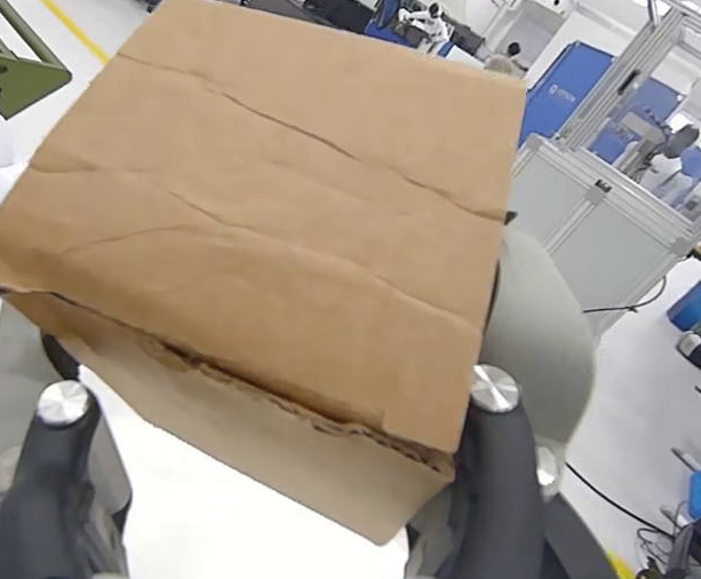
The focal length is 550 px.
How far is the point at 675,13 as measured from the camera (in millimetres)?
2629

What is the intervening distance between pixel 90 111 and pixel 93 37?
3.539m

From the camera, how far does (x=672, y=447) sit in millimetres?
3218

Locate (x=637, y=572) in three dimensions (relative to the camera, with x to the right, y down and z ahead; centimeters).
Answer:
(97.3, 97.5, 201.0)

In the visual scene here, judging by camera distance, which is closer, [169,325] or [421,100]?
[169,325]

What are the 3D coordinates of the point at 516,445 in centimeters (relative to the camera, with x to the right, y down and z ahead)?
(2.4, 2.3, 8.6)

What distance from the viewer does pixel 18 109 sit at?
60.1 cm

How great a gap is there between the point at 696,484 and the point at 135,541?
3.139m

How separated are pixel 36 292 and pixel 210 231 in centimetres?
3.1

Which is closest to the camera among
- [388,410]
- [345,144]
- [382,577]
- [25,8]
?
[388,410]

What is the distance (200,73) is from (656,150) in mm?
3379

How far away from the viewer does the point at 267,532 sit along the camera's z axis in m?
0.529

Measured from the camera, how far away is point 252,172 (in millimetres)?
98

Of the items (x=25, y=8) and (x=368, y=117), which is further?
(x=25, y=8)

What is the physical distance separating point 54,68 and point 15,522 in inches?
26.54

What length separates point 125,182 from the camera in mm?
95

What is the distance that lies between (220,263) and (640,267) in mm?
3395

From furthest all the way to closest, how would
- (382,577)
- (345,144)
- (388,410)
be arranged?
(382,577), (345,144), (388,410)

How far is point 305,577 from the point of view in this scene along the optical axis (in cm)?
51.9

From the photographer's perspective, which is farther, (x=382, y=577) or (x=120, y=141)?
(x=382, y=577)

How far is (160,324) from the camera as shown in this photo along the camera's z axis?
8.4 cm

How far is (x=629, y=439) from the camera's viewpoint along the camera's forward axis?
9.710ft

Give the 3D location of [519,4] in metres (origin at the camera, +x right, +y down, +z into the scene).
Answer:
(2.071, -3.558, 6.931)
